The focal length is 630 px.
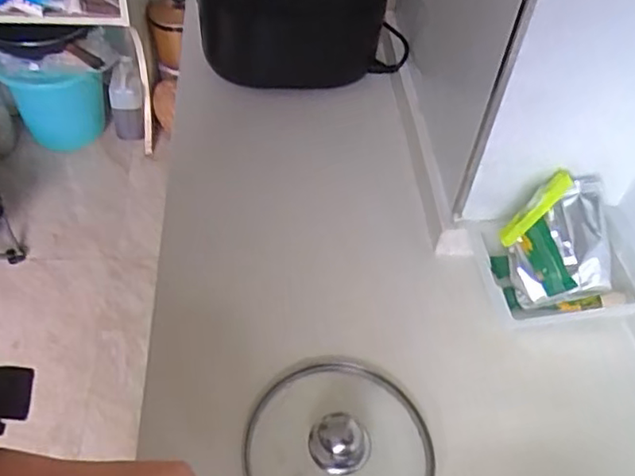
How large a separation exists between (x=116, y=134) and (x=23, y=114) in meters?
0.271

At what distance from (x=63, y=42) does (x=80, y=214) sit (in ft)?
1.469

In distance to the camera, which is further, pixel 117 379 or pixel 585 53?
pixel 117 379

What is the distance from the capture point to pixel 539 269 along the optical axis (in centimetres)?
69.5

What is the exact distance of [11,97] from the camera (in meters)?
1.654

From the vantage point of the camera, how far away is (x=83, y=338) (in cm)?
145.2

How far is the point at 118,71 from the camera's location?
5.601 ft

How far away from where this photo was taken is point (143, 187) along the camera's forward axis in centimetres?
172.2

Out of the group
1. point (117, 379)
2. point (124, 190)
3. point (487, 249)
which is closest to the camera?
point (487, 249)

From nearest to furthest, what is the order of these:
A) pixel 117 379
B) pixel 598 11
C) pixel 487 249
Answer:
pixel 598 11 < pixel 487 249 < pixel 117 379

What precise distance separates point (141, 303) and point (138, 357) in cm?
15.3

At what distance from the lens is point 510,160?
68.7cm

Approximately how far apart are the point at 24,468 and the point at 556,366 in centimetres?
50.9

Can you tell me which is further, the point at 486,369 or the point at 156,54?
the point at 156,54

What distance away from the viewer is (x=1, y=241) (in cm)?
158.8

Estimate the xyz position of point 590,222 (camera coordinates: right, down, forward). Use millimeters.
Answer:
(304, -18, 701)

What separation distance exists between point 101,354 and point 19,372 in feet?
3.653

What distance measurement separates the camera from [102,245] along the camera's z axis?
1632 millimetres

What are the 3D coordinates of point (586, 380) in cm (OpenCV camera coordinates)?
(27.2, 14.3, 64.9)

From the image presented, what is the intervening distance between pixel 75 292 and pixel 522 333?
1179 mm

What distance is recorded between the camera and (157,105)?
180.6cm

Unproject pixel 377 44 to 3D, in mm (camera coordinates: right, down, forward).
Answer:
(91, -296, 941)

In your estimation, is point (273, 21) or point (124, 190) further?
point (124, 190)
